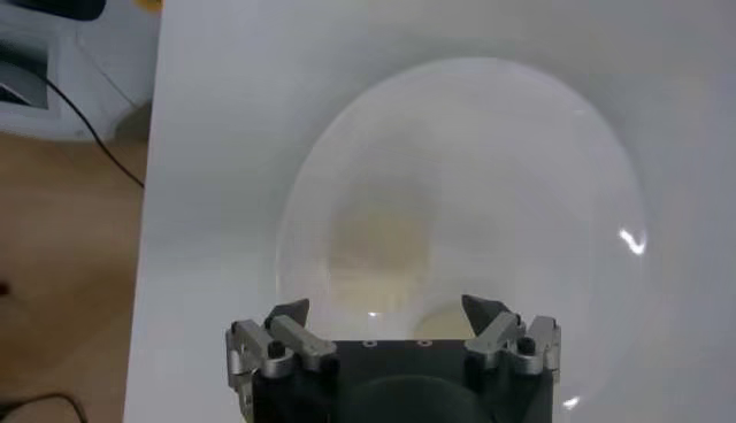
(1) How far away does the spot at x=21, y=282 sit from the point where this was shot?
Solution: 92.1 cm
(2) Tell me the distance between the camera and the spot at x=55, y=201.
Solution: 91.9 cm
(3) Out of the spot at x=236, y=114 and the spot at x=589, y=266, which one is the farther away?
Solution: The spot at x=589, y=266
(4) Which is nearer to us in this shot, the spot at x=234, y=192 or the spot at x=94, y=127?
Solution: The spot at x=234, y=192
(5) From the camera, how far is the spot at x=526, y=144?
Solution: 30.8 cm
(6) need distance the spot at x=55, y=201 to the spot at x=589, y=266
Solution: 113.3 cm
(7) How distant is the spot at x=236, y=114 from the spot at x=526, y=144?
Solution: 22.8 cm
